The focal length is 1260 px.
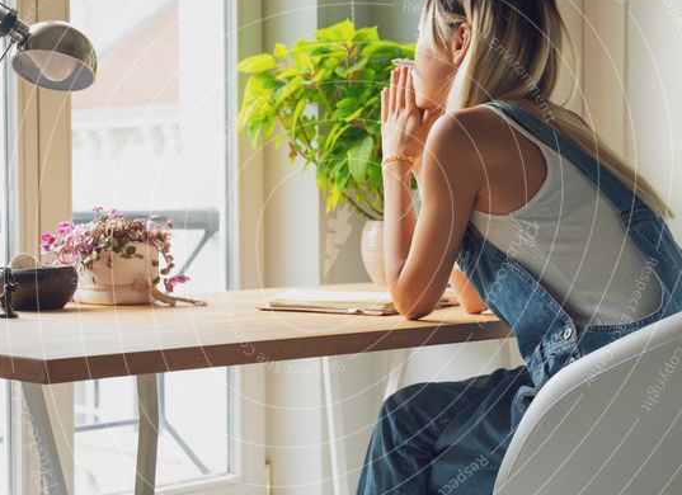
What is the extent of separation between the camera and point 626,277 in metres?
1.63

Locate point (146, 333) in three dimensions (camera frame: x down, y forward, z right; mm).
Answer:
(105, 1547, -239)

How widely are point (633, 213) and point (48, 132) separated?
3.85ft

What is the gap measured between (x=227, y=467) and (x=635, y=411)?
161 cm

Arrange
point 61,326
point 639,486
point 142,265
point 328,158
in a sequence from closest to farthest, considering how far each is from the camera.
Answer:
point 639,486 < point 61,326 < point 142,265 < point 328,158

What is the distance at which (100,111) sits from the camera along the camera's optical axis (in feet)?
8.37

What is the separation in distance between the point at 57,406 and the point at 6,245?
0.33 m

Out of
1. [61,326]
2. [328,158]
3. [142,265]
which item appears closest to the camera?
[61,326]

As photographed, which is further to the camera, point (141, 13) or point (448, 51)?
point (141, 13)

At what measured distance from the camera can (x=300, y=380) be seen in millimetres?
2795

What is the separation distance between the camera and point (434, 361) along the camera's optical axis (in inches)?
105

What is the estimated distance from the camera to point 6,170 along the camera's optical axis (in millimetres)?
2316

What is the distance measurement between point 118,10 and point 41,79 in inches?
33.9

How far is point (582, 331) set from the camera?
1.63 meters

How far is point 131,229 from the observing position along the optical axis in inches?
78.9

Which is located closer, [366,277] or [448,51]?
[448,51]

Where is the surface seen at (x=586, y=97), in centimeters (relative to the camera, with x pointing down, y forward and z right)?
(-31, 257, 50)

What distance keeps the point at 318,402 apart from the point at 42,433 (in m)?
1.21

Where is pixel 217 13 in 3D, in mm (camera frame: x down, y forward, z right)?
(-507, 2741, -266)

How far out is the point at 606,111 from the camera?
2538 mm

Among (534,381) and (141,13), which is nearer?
(534,381)

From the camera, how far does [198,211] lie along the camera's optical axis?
276cm

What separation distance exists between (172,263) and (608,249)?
0.74 meters
